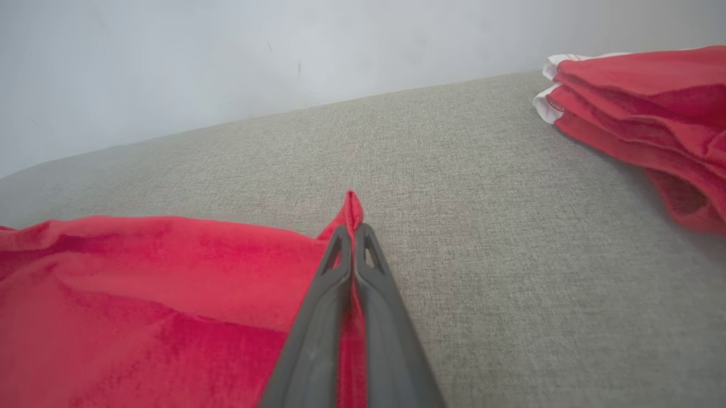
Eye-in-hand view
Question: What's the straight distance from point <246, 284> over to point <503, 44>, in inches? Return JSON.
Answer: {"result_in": 17.3}

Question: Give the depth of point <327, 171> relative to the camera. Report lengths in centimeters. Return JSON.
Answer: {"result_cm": 20.3}

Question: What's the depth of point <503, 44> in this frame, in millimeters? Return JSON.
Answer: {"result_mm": 373}

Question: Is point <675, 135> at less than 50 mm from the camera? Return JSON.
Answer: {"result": false}

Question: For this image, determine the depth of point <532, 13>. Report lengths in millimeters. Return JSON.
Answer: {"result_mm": 345}

